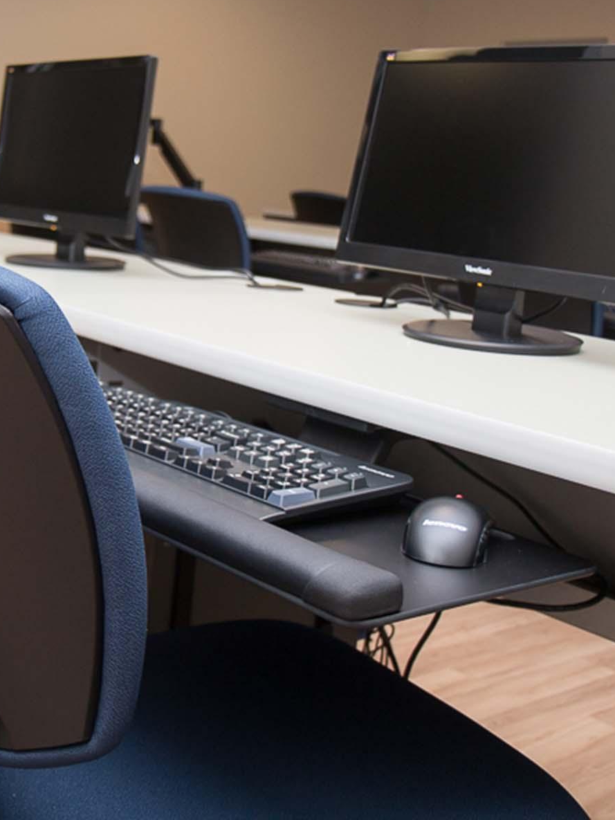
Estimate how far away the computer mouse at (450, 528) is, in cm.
95.4
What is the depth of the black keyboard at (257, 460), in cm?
108.9
